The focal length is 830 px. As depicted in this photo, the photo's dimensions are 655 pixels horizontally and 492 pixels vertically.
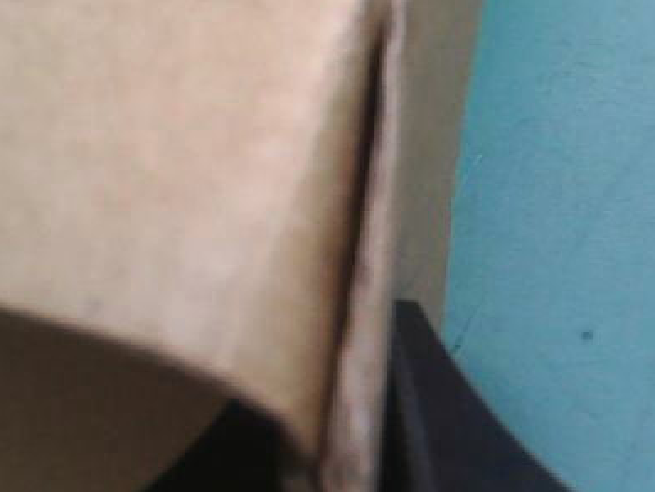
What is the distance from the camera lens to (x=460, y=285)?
0.253m

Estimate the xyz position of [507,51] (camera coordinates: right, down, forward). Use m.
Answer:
(0.063, -0.068, 0.283)

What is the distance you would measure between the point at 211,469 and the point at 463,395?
1.14 inches

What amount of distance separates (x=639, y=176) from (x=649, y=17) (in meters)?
0.063

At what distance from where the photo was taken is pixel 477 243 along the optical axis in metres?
0.257

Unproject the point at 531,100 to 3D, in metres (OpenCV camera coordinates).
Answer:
(0.068, -0.049, 0.274)

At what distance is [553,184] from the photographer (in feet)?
0.853

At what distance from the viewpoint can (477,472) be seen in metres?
0.080

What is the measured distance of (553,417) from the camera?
0.762 ft

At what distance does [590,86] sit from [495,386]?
105 millimetres

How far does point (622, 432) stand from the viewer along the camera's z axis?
0.744ft

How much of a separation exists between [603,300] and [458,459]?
17.3 centimetres

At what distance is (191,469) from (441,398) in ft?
0.096

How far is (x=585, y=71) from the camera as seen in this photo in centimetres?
27.4

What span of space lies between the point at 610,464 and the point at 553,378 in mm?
26

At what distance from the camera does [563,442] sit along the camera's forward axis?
22.9 centimetres

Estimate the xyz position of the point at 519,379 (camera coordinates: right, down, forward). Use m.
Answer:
(0.054, 0.037, 0.238)

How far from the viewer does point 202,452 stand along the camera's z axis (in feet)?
0.269
